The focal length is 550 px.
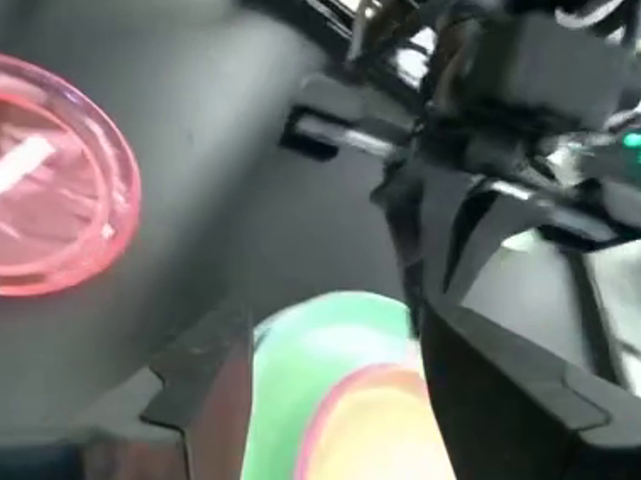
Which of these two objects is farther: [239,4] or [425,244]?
[239,4]

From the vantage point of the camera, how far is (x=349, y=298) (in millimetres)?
363

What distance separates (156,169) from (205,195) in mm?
38

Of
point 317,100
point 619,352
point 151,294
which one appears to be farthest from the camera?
point 619,352

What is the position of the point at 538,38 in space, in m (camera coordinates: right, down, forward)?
(0.081, -0.075, 0.209)

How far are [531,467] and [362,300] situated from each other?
30.0 centimetres

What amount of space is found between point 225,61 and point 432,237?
0.293 meters

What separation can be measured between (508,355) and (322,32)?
57.0cm

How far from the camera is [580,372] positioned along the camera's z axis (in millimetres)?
75

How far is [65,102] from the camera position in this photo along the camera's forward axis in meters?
0.332

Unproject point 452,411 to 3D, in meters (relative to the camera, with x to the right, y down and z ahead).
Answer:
(0.021, 0.028, 0.091)

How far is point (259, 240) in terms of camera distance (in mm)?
393

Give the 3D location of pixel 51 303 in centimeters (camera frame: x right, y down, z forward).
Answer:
(-14.0, 3.3, 27.6)

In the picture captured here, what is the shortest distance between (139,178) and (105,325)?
106 millimetres

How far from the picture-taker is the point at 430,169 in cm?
25.5

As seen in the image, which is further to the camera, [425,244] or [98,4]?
[98,4]

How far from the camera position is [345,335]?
0.369 m

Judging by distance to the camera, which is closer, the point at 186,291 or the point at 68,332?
the point at 68,332

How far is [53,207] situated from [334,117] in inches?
6.68

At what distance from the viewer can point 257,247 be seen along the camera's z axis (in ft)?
1.272

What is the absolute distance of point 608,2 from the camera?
0.818 feet

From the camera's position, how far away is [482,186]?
255mm

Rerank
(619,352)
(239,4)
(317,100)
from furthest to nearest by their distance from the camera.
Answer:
(619,352) → (239,4) → (317,100)
